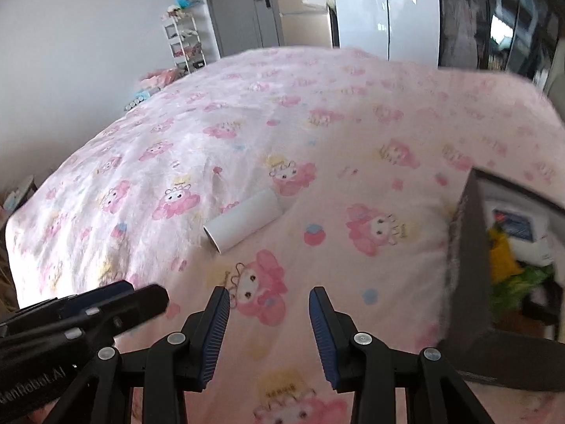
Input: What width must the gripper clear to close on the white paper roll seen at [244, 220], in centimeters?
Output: About 4 centimeters, judging by the image.
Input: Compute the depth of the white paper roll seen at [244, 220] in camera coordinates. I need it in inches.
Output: Somewhere near 12 inches.
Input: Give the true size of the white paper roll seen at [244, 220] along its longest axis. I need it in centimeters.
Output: around 10 centimeters
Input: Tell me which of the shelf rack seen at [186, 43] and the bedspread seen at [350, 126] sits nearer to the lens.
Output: The bedspread is nearer the lens.
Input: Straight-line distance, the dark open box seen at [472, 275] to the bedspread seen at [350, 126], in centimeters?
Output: Around 39 centimeters.
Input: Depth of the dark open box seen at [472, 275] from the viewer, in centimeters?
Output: Maybe 17 centimeters.
